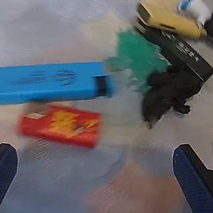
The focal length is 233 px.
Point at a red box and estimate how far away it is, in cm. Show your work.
Pixel: (60, 126)
Endpoints: (20, 117), (99, 131)
Apparent size = √((99 - 20)² + (131 - 117)²) = 80 px
Physical size ≈ 4.6 cm
Distance = focal length · physical size / apparent size = 233 · 4.6 / 80 = 13.4 cm
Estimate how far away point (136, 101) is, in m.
0.157
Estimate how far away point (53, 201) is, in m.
0.113
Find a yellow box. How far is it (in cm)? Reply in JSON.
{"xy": [169, 21], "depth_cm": 17.5}
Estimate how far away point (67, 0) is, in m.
0.201
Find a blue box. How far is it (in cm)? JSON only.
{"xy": [44, 83], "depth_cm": 14.1}
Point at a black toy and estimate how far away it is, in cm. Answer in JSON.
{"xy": [167, 93], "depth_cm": 14.7}
